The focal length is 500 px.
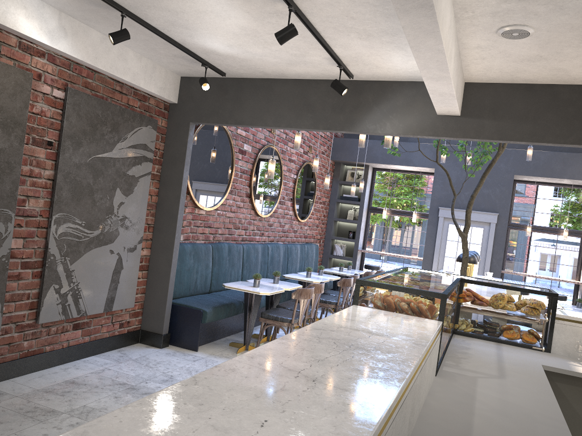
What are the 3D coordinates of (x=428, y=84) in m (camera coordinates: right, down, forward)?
(1.00, -1.01, 3.67)

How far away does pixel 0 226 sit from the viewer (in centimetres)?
383

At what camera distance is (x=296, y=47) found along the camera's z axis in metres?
4.14

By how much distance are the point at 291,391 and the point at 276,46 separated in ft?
11.3

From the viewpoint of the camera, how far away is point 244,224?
7695 millimetres

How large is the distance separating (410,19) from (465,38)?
3.67ft

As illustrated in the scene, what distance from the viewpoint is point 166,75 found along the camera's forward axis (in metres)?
5.35

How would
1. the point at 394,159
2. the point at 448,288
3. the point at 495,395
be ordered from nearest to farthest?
the point at 495,395 < the point at 448,288 < the point at 394,159

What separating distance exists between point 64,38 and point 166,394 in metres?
3.80

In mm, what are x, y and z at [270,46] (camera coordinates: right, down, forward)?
(-173, -1472, 4212)

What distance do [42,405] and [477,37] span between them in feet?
13.4

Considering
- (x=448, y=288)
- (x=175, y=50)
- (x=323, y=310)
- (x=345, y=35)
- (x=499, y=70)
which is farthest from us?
(x=323, y=310)

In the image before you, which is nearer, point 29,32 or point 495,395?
point 495,395

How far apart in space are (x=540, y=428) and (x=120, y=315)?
425cm

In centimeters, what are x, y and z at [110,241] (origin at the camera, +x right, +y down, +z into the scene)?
(-177, 18, 495)

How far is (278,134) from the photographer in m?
8.42

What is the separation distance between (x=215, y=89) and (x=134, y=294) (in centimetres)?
236

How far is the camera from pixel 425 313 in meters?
2.77

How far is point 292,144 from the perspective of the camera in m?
9.05

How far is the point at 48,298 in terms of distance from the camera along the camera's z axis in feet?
14.2

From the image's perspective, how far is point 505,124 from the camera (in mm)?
4333

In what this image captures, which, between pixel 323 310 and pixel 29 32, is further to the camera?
pixel 323 310

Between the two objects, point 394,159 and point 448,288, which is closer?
point 448,288
